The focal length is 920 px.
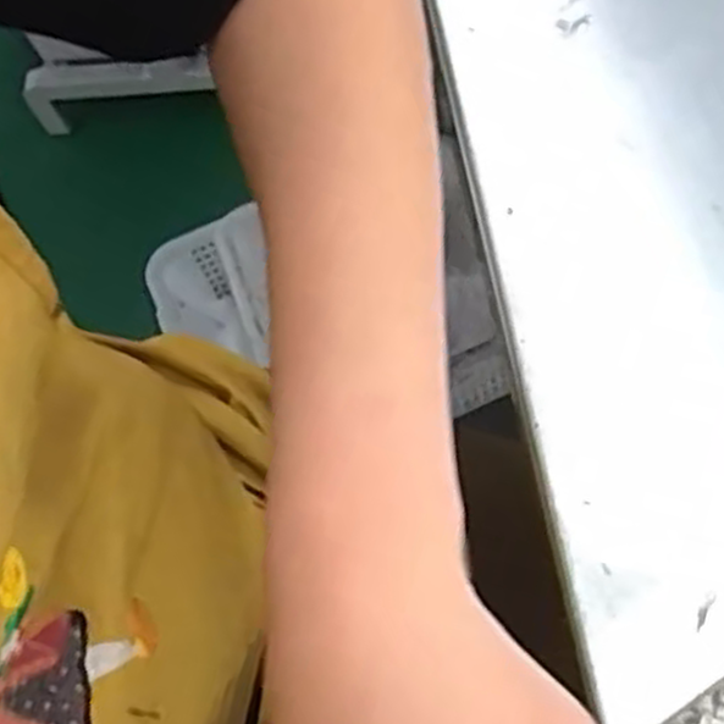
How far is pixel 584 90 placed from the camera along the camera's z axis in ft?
1.242

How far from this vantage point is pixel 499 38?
0.386 m

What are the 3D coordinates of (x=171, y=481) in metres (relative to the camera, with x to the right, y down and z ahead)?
(-0.065, 0.042, 0.349)

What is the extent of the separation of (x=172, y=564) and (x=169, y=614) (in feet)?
0.060

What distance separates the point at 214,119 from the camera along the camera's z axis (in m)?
1.224

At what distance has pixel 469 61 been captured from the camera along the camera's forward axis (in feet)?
1.282

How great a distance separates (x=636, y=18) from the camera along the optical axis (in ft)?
1.231

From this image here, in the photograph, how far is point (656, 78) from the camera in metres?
0.367

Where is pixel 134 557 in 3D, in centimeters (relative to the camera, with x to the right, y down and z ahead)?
(-7.0, 6.2, 31.5)

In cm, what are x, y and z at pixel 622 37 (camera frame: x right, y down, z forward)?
(11.0, -13.8, 37.4)

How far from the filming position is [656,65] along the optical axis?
0.368m

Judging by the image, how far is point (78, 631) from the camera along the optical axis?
27.8cm

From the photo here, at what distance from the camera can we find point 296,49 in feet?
0.830
